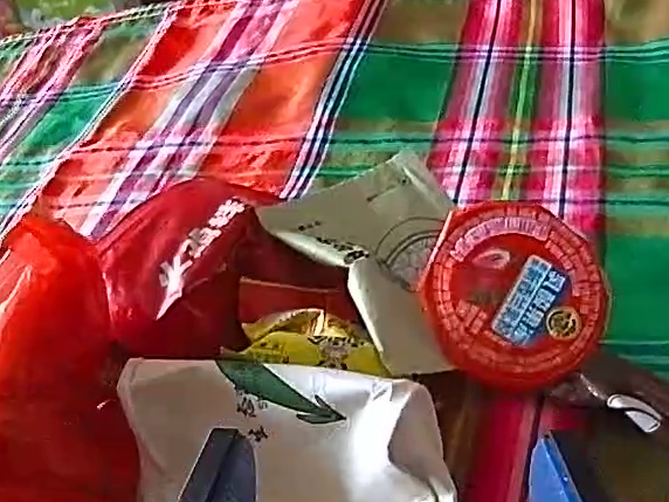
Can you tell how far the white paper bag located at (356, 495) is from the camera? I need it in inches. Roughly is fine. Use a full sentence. In this image, the depth of the white paper bag located at (356, 495) is roughly 6 inches.
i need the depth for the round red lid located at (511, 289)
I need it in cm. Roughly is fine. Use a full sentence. Seen from the camera, the round red lid located at (511, 289) lies at a depth of 17 centimeters.
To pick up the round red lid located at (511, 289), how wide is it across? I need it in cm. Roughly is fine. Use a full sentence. A grasp on the round red lid located at (511, 289) requires a jaw opening of about 5 centimeters.
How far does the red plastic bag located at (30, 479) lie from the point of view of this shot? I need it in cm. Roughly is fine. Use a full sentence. Seen from the camera, the red plastic bag located at (30, 479) lies at a depth of 15 centimeters.
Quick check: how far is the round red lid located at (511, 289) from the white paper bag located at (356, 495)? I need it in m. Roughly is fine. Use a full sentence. The Euclidean distance from the round red lid located at (511, 289) to the white paper bag located at (356, 495) measures 0.06 meters.
